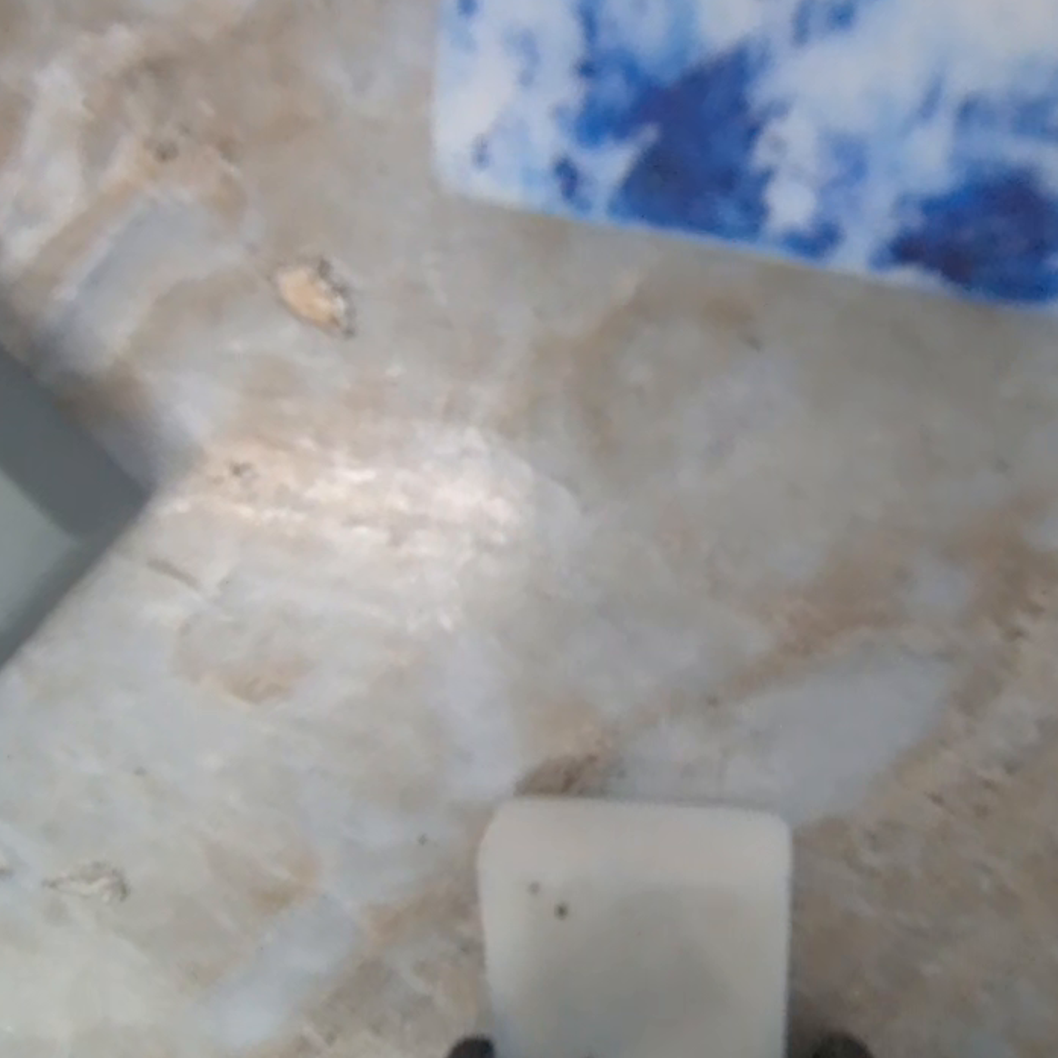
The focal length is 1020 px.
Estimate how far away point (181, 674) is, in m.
0.089
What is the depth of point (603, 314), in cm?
7.4
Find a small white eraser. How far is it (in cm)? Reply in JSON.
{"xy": [635, 900], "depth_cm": 8.2}
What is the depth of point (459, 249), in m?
0.074
